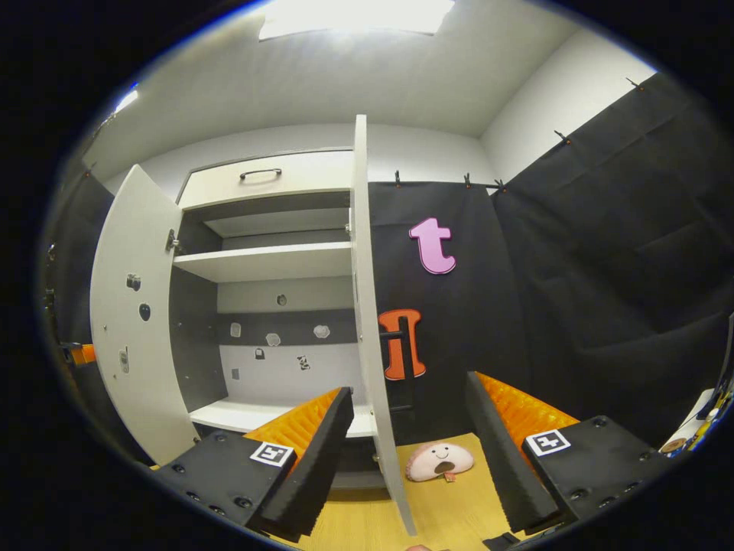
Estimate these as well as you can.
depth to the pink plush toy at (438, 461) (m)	0.475
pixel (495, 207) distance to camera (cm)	99.3
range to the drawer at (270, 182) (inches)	20.2
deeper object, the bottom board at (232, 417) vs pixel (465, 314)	pixel (465, 314)
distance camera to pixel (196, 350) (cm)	50.6
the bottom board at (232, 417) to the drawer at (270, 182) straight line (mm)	632
